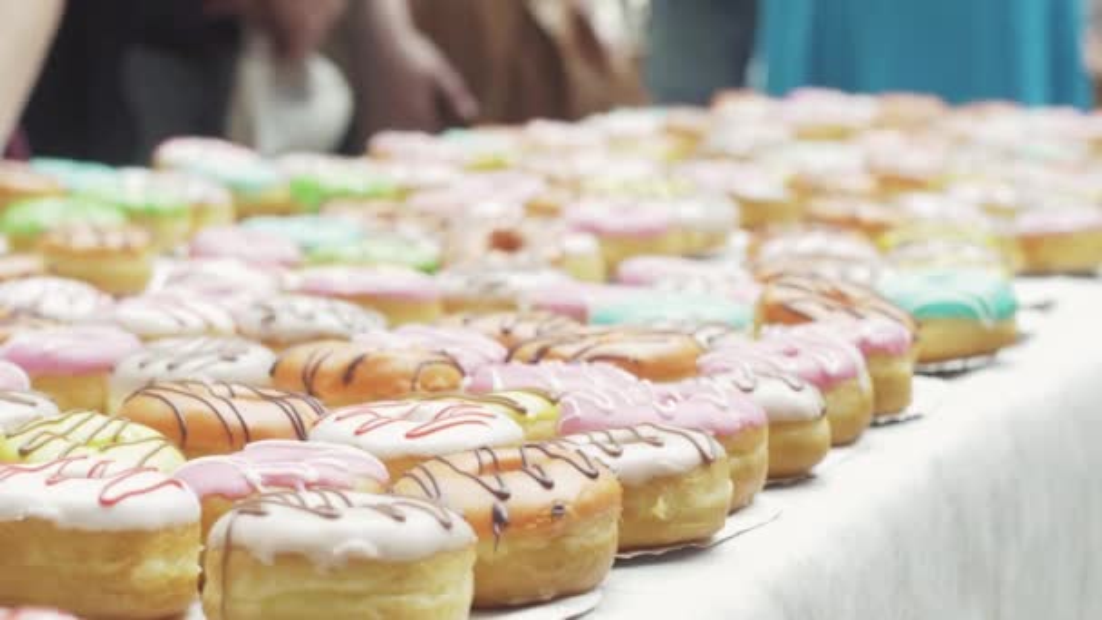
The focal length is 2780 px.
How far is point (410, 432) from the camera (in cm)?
109.1
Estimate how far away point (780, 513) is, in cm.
116.2
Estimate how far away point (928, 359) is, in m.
1.455
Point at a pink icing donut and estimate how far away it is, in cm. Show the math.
Pixel: (281, 468)
Endpoints: (174, 475), (381, 463)
Size in pixels = sqrt((381 - 174)**2 + (475 - 463)**2) = 207 px
True size ~ 7.8 cm
Depth = focal length * true size / size in pixels = 2780 * 7.8 / 207 = 104.8 cm
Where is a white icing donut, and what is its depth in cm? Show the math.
Pixel: (339, 528)
Endpoints: (214, 526), (473, 533)
Size in pixels = sqrt((473 - 214)**2 + (533 - 526)**2) = 259 px
True size ~ 9.0 cm
Depth = focal length * true size / size in pixels = 2780 * 9.0 / 259 = 96.6 cm
